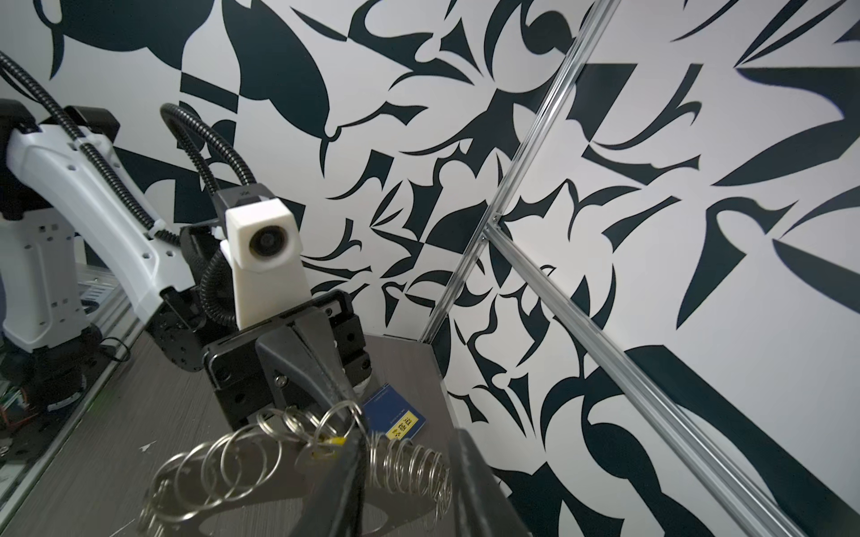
The left/right displacement of the yellow key at [326, 449] relative to the tool tip is 3.6 cm to the left.
The yellow key at [326, 449] has a depth from the camera of 13.5 cm.
Looking through the wrist camera, the vertical separation between the gripper's forward line and the yellow key at [326, 449] is 3.9 cm down.
